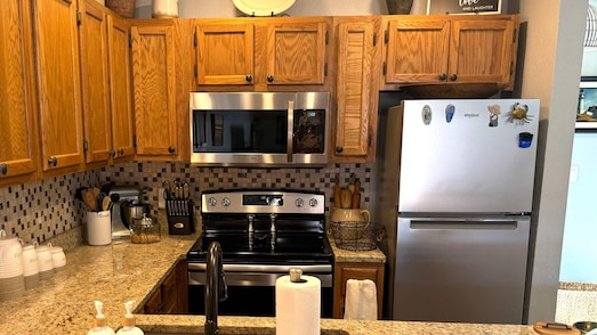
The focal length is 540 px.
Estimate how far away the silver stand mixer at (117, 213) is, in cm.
338.3
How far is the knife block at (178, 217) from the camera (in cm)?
344.1
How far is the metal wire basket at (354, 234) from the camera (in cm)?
327.3
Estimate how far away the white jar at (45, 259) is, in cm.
235.5
